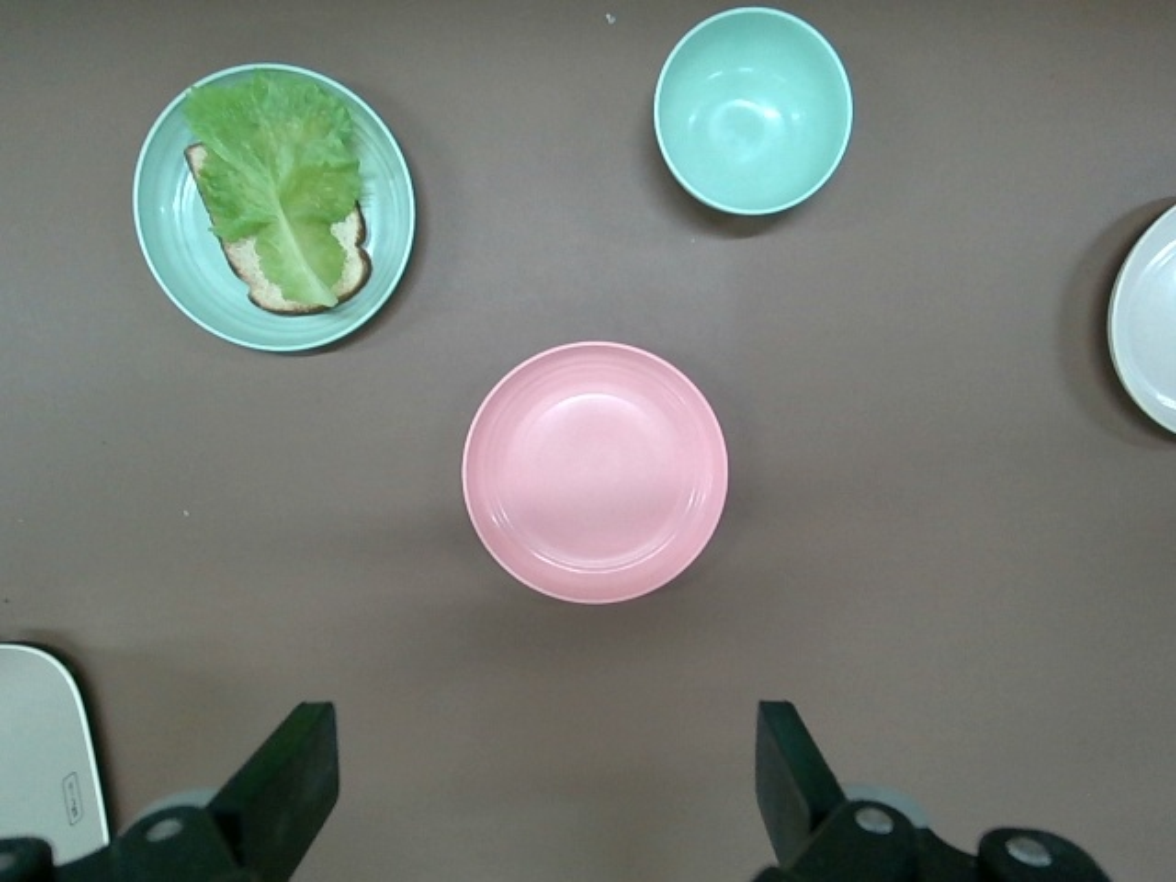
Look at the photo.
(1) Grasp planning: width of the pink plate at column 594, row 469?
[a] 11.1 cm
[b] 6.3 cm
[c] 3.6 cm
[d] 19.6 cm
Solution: d
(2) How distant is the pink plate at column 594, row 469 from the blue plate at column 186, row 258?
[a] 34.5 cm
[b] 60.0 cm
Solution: a
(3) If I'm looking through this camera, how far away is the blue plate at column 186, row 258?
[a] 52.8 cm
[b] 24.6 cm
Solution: a
